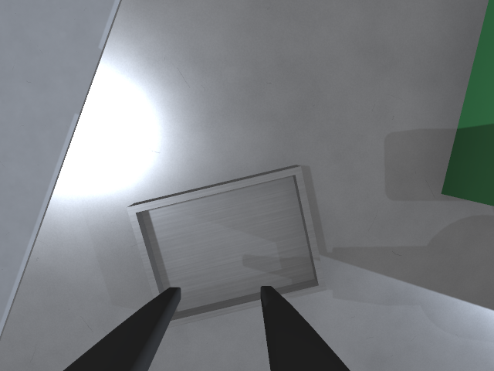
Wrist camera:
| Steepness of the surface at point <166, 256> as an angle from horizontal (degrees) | 0 |
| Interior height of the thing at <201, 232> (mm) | 9 |
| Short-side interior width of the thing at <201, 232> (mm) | 69 |
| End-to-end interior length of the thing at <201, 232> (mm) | 94 |
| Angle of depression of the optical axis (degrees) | 82 |
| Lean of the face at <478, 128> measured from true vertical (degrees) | 0 |
